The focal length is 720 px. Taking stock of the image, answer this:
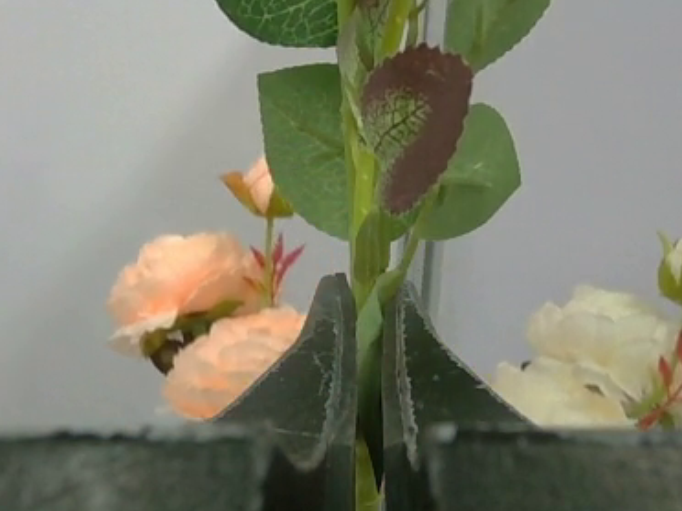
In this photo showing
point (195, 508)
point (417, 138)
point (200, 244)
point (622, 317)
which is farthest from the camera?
point (200, 244)

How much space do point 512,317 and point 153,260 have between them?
12.58 inches

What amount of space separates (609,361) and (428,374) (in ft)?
0.613

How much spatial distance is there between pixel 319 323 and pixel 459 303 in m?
0.497

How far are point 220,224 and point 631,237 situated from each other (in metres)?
0.300

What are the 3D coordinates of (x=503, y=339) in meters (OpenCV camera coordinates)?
(0.125, 0.064, 0.549)

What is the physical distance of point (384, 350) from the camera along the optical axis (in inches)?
4.21

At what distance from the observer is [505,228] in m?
0.554

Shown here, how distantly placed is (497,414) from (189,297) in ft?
0.763

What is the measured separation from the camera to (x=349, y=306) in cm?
12.8

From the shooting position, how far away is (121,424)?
0.560m

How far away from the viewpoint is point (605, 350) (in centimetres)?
26.1

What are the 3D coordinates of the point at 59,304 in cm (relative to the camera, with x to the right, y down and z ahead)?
(-20.0, 3.4, 52.7)

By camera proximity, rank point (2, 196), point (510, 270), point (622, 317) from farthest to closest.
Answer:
point (510, 270) > point (2, 196) > point (622, 317)

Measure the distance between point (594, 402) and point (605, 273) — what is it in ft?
0.828

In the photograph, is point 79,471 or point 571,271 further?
point 571,271

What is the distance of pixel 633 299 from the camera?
27.4cm

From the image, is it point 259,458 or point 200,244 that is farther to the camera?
point 200,244

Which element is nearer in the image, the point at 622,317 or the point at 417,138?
the point at 417,138

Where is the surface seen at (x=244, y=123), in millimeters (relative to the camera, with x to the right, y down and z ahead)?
(-73, -101, 548)

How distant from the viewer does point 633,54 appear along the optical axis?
46.1 centimetres

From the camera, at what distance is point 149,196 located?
535 mm

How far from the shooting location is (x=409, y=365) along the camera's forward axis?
0.327 feet
